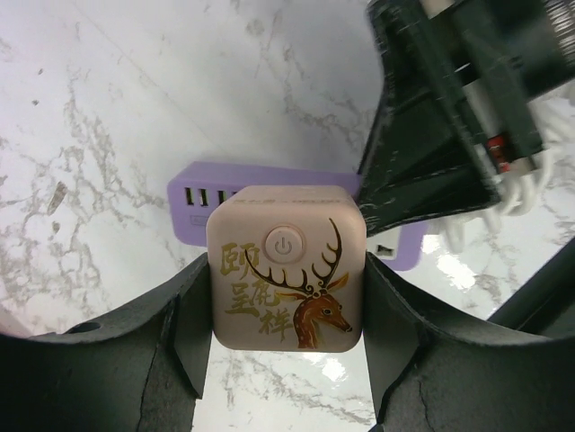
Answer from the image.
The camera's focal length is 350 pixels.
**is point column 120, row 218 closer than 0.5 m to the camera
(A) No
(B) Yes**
B

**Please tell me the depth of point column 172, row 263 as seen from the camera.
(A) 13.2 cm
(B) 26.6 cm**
B

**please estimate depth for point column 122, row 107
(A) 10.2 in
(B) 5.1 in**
A

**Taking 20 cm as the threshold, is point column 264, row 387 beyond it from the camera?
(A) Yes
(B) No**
A

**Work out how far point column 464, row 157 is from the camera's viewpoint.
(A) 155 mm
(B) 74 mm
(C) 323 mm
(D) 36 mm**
A

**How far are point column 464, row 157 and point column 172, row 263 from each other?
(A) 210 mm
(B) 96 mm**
A

